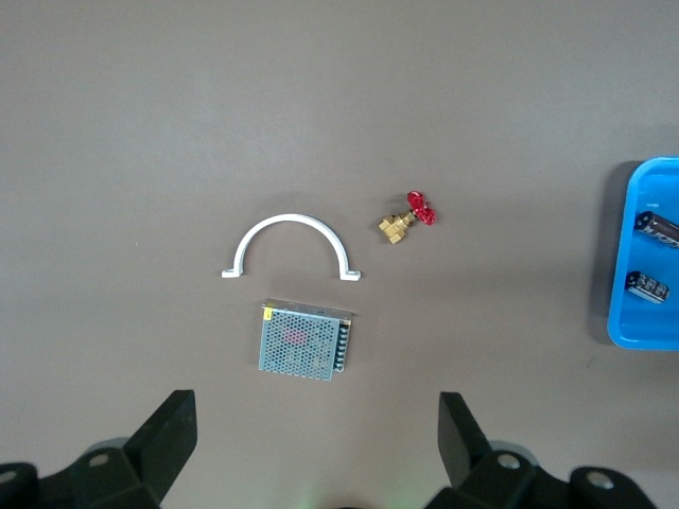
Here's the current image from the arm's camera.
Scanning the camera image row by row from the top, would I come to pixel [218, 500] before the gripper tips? No.
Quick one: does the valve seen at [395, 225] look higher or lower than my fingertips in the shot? Higher.
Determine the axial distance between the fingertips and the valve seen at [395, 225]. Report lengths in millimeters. 407mm.
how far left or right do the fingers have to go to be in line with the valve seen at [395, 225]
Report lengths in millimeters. 81mm right.
